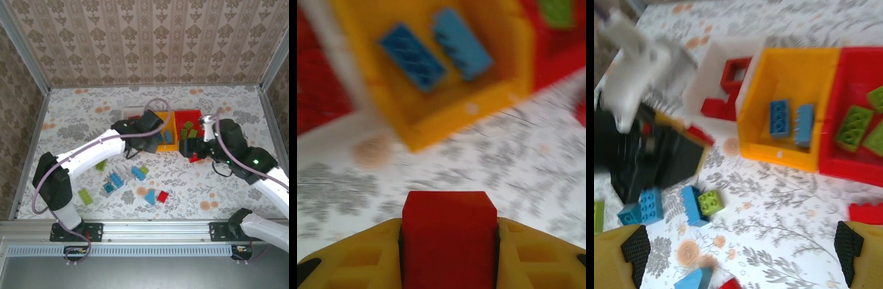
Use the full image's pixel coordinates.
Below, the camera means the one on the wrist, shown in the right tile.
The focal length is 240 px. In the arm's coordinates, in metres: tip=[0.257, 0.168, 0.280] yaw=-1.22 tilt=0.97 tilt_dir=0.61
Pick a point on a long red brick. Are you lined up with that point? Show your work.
Long red brick: at (877, 213)
Spot straight below the gripper: (811, 256)
Error right in the picture ≈ 0.087 m
Error up in the picture ≈ 0.043 m
Picture right, in the arm's axes = (cos(yaw), sin(yaw)) = (cos(-1.22), sin(-1.22)) = (0.344, -0.939)
Picture up, in the arm's axes = (-sin(yaw), cos(yaw)) = (0.939, 0.344)
Move = error right · picture right + error up · picture up = 0.087 · (0.344, -0.939) + 0.043 · (0.939, 0.344) = (0.070, -0.067) m
Goal = tip + move = (0.257, 0.168) + (0.070, -0.067) = (0.327, 0.101) m
Length of the move = √(0.070² + (-0.067)²) = 0.097 m
Lined up (within 0.02 m)? 0.097 ≥ 0.02, so no
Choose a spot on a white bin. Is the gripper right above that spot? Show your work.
White bin: at (716, 66)
Spot straight below the gripper: (811, 256)
Error right in the picture ≈ -0.124 m
Error up in the picture ≈ 0.344 m
Picture right, in the arm's axes = (cos(yaw), sin(yaw)) = (cos(-1.22), sin(-1.22)) = (0.344, -0.939)
Picture up, in the arm's axes = (-sin(yaw), cos(yaw)) = (0.939, 0.344)
Move = error right · picture right + error up · picture up = -0.124 · (0.344, -0.939) + 0.344 · (0.939, 0.344) = (0.280, 0.235) m
Goal = tip + move = (0.257, 0.168) + (0.280, 0.235) = (0.537, 0.403) m
Length of the move = √(0.280² + 0.235²) = 0.366 m
Lined up (within 0.02 m)? 0.366 ≥ 0.02, so no
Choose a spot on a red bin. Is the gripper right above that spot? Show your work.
Red bin: at (881, 174)
Spot straight below the gripper: (811, 256)
Error right in the picture ≈ 0.101 m
Error up in the picture ≈ 0.085 m
Picture right, in the arm's axes = (cos(yaw), sin(yaw)) = (cos(-1.22), sin(-1.22)) = (0.344, -0.939)
Picture up, in the arm's axes = (-sin(yaw), cos(yaw)) = (0.939, 0.344)
Move = error right · picture right + error up · picture up = 0.101 · (0.344, -0.939) + 0.085 · (0.939, 0.344) = (0.115, -0.066) m
Goal = tip + move = (0.257, 0.168) + (0.115, -0.066) = (0.372, 0.102) m
Length of the move = √(0.115² + (-0.066)²) = 0.133 m
Lined up (within 0.02 m)? 0.133 ≥ 0.02, so no
